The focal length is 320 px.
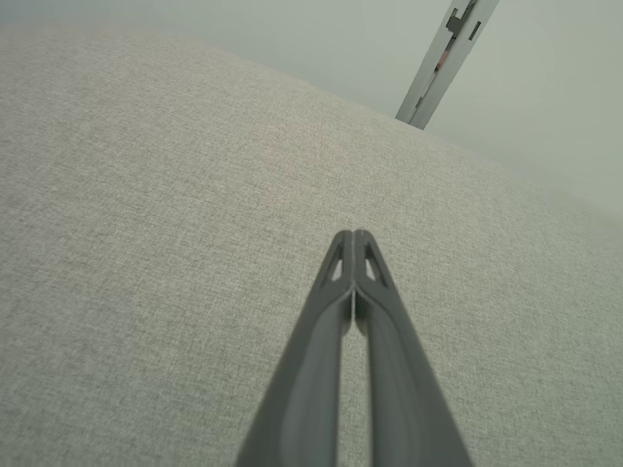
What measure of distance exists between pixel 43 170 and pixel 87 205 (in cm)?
3.8

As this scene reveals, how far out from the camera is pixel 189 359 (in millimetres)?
151

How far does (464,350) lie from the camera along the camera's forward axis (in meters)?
0.187

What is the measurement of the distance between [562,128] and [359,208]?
713 mm

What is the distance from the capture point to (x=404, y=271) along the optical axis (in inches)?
8.44

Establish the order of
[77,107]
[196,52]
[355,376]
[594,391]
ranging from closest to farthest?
[355,376] → [594,391] → [77,107] → [196,52]

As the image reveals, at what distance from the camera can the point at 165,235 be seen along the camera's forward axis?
18.6 centimetres

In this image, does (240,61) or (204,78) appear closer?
(204,78)

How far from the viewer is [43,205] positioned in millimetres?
178

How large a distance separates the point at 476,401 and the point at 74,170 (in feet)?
0.886

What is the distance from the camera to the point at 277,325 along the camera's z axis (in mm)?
169

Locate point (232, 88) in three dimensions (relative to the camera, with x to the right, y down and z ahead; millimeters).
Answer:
(-79, -146, 320)

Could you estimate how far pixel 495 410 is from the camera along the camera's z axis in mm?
169

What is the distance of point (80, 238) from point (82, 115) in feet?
0.368

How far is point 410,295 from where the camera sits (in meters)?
0.202

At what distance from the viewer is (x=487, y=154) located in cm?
72.8

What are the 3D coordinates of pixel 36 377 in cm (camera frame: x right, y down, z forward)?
(-11.0, 5.8, 13.4)

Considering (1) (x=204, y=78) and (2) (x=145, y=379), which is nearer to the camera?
(2) (x=145, y=379)

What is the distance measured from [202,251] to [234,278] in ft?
0.081

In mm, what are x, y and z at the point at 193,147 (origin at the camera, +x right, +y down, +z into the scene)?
(-86, -63, 238)

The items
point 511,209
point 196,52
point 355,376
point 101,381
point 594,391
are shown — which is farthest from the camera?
point 196,52

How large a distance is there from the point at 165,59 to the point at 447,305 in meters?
0.351

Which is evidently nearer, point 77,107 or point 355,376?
point 355,376
